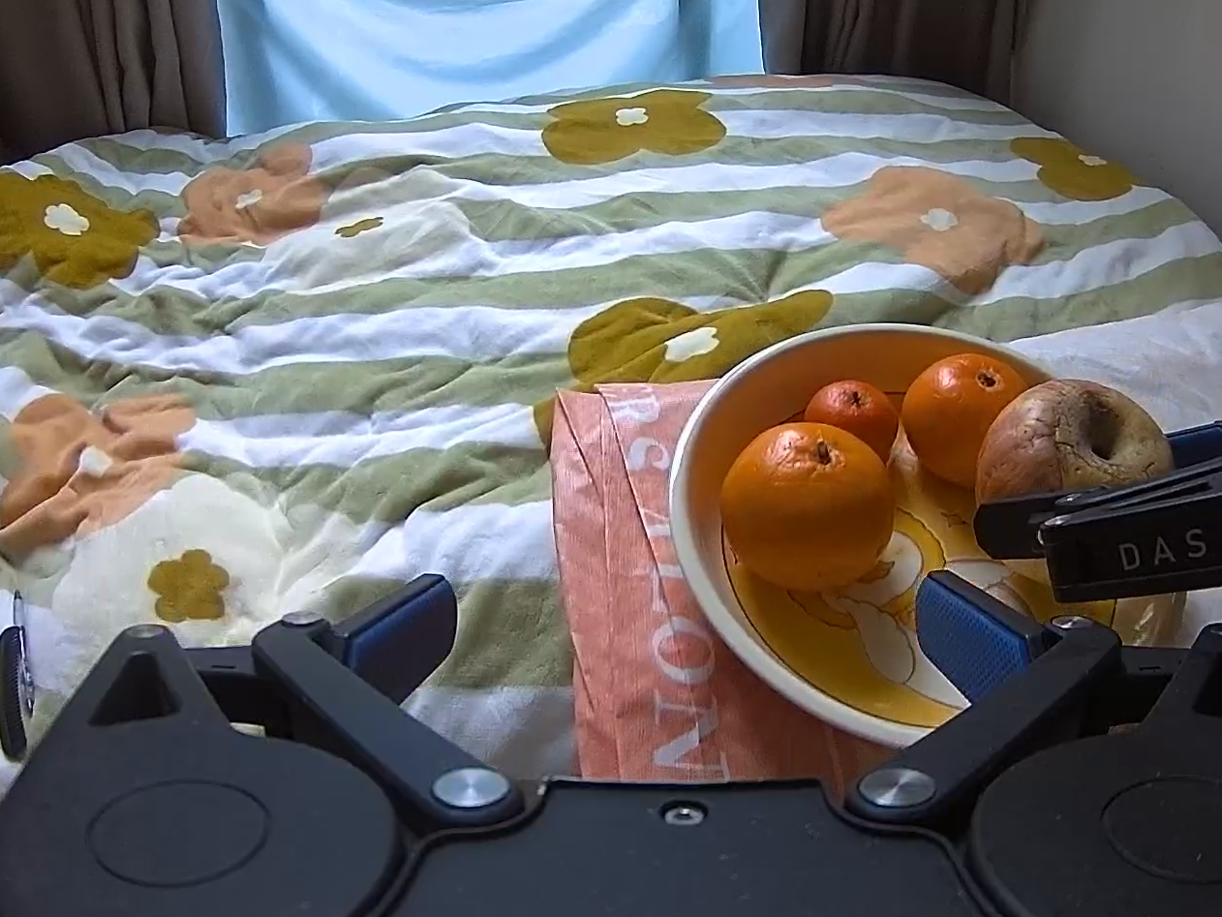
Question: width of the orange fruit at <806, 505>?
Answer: Something like 0.058 m.

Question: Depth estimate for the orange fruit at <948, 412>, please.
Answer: That's 0.265 m.

